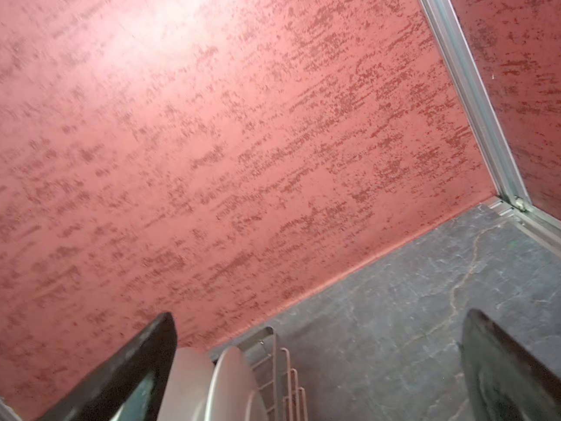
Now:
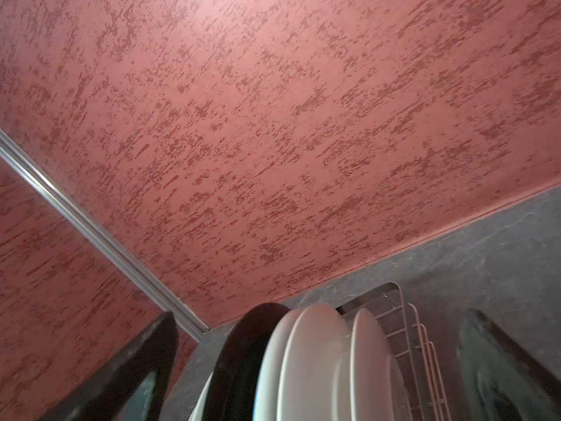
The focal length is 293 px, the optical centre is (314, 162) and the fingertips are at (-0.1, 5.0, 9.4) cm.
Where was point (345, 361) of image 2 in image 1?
[204, 406]
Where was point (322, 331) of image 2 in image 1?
[188, 373]
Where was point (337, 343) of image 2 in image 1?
[199, 388]
